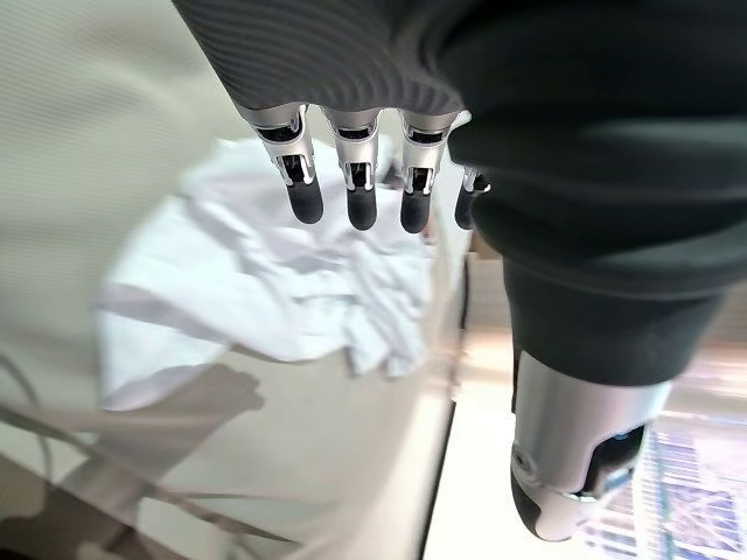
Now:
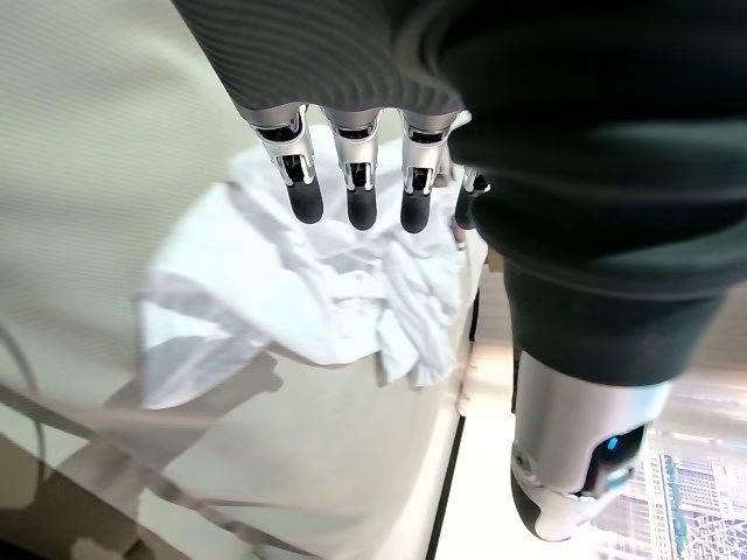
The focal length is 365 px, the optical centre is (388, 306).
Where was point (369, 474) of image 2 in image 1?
[346, 462]
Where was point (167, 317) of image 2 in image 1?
[125, 325]
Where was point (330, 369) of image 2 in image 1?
[296, 365]
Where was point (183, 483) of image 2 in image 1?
[163, 479]
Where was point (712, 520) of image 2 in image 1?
[694, 492]
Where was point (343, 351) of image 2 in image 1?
[309, 348]
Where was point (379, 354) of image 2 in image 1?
[348, 348]
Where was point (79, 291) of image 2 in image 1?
[40, 303]
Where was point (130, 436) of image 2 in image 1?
[105, 437]
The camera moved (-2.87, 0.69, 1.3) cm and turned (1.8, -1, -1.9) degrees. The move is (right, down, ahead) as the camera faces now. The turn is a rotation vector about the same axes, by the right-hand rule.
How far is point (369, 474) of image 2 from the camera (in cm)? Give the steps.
In image 1: (346, 462)
Lens distortion: small
Corrected for the turn = (346, 462) rotated by (-1.8, 1, 1.9) degrees = (347, 474)
Parallax in x = 347 − 369 = -22 px
Pixels from centre = 347 − 388 = -41 px
Depth = (focal length × move right − pixels from centre × move ahead) ÷ parallax = (365 × (-2.87) − (-41) × 1.3) ÷ (-22) = (-1047.55 − (-53.3)) ÷ (-22) = -994.25 ÷ (-22) = 45.2 cm
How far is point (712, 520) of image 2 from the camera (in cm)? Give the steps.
In image 1: (694, 492)
Lens distortion: too large to triangulate
Estimated depth ≈ 155.8 cm
